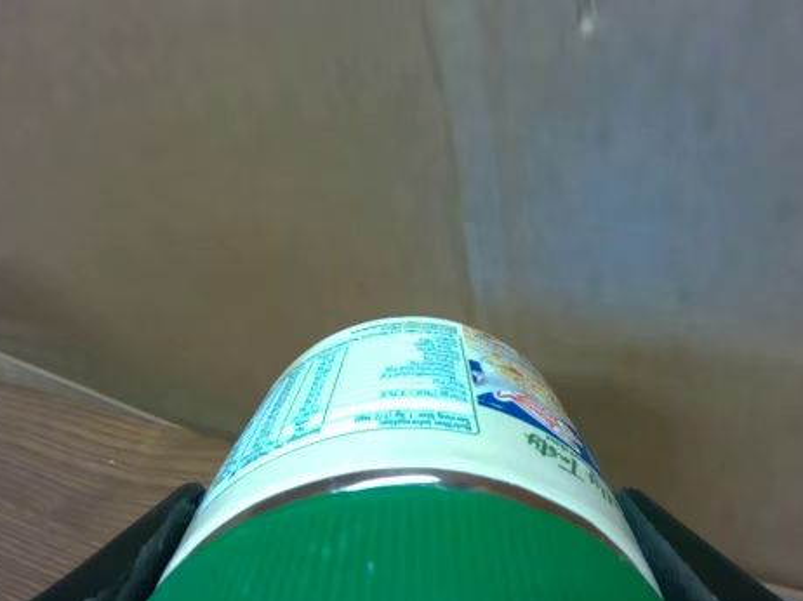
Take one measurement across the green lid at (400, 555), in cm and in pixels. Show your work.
Physical span ≈ 5.1 cm
Endpoints: (190, 555), (619, 555)
Span in pixels = 619 − 190 = 429 px
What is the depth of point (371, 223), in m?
0.23
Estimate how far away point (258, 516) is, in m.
0.07
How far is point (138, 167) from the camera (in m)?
0.28
